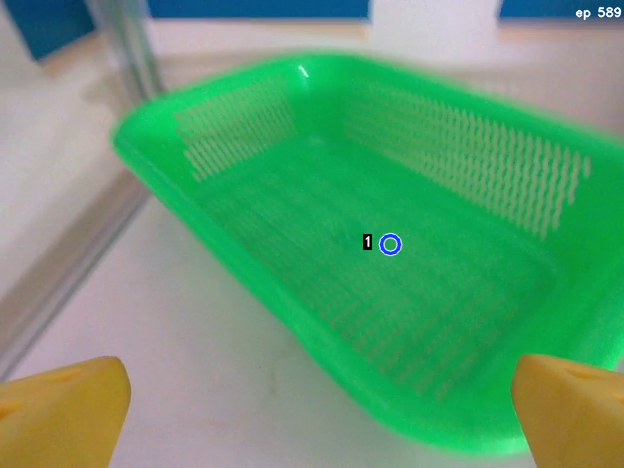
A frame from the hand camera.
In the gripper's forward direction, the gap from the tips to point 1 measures 22 centimetres.
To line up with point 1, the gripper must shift right.
